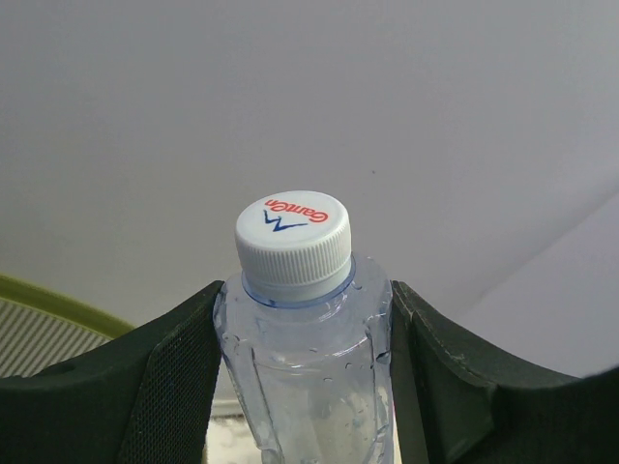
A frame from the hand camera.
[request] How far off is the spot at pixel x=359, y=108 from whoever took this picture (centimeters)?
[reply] 38.6 centimeters.
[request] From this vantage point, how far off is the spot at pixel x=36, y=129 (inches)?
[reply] 11.5 inches.
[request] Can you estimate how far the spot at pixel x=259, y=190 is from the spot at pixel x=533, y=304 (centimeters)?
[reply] 73.0 centimeters.
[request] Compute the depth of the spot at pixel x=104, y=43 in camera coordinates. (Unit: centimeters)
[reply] 27.0 centimeters.
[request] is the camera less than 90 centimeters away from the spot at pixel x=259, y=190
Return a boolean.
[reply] True
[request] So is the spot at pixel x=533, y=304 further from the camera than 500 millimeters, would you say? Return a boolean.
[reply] True
